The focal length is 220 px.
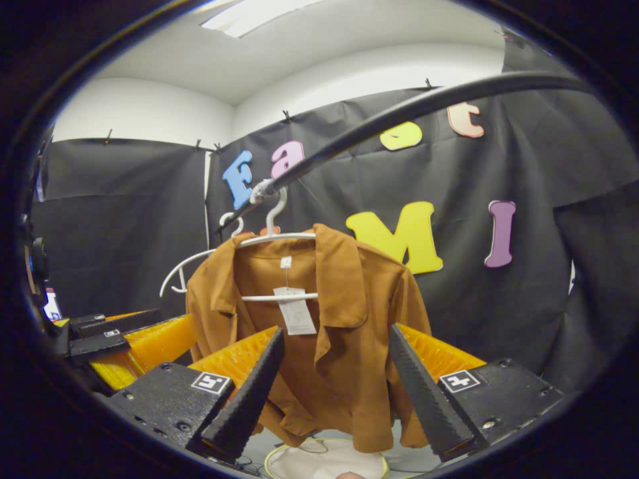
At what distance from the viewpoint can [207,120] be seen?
4.872 feet

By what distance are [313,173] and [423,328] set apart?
0.818 metres

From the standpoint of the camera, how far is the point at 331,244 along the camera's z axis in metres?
0.255

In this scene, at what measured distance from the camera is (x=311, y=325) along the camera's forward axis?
0.274 metres

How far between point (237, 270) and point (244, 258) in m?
0.024

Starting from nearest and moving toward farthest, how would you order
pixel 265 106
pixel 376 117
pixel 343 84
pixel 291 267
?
pixel 376 117 < pixel 291 267 < pixel 343 84 < pixel 265 106

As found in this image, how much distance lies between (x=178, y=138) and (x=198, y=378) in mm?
1937

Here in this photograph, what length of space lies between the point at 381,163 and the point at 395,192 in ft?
0.510

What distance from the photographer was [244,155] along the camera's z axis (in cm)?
103.3

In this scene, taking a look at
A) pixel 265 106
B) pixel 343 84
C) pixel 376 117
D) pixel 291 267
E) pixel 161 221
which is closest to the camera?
pixel 376 117

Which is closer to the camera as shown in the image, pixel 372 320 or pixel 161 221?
pixel 372 320

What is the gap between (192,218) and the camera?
3.284 ft

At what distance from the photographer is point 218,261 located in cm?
29.9

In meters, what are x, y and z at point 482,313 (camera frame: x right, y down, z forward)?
(0.656, 0.338, 0.630)

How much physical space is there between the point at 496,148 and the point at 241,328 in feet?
3.622

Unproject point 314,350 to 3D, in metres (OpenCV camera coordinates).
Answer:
(-0.010, 0.188, 0.279)

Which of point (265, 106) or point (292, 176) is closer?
point (292, 176)

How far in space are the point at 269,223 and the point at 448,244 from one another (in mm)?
672

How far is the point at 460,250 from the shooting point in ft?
2.189

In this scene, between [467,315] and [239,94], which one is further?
[239,94]

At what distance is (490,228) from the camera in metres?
0.621

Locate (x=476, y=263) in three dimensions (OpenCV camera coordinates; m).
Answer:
(0.594, 0.099, 0.643)

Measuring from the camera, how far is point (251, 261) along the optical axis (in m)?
0.308
